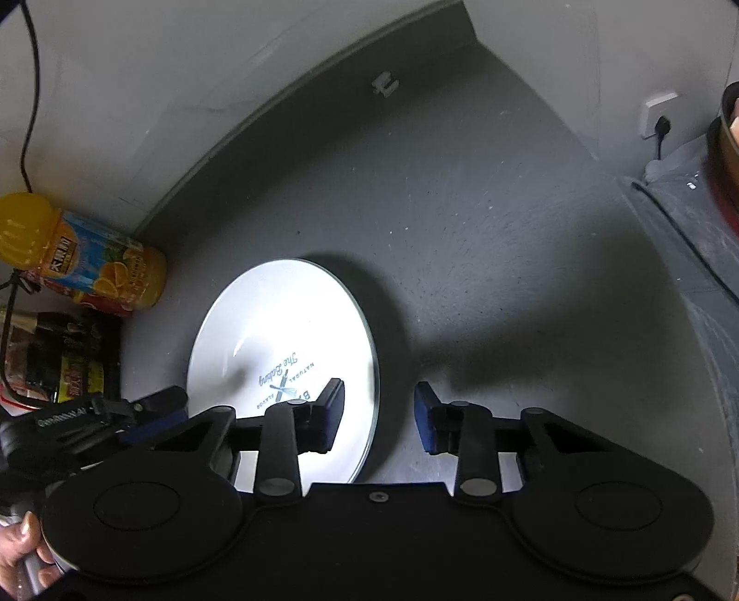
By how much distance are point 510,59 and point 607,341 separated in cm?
30.9

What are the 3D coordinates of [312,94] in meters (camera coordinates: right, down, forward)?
(-0.059, -0.193, 0.264)

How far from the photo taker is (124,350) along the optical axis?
0.390 meters

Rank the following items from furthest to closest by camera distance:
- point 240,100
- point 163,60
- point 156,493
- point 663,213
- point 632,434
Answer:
point 663,213 > point 240,100 > point 163,60 > point 632,434 > point 156,493

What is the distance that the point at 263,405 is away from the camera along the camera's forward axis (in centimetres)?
23.3

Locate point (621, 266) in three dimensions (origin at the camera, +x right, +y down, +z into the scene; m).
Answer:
(0.135, -0.023, 0.154)

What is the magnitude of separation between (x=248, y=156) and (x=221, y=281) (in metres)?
0.129

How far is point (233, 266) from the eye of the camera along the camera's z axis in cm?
29.8

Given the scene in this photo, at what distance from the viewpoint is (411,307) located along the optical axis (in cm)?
20.8

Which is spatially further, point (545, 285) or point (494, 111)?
point (494, 111)

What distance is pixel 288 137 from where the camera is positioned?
0.301 metres

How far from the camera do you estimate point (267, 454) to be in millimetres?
68

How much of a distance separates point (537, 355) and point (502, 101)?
7.29 inches

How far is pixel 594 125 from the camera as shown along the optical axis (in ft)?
1.258

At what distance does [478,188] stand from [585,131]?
0.361 m

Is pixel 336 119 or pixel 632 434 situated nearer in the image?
pixel 632 434

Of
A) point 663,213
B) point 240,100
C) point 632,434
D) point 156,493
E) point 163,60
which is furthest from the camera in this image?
point 663,213

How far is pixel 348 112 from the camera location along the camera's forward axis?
0.924ft

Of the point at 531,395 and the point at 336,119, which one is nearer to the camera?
the point at 531,395

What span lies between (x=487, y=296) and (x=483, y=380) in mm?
47

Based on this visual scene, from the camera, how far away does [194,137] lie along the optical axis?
27.9 cm

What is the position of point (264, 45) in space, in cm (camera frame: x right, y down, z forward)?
(-9.6, -22.2, 21.8)

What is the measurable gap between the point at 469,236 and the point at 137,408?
22.8 centimetres
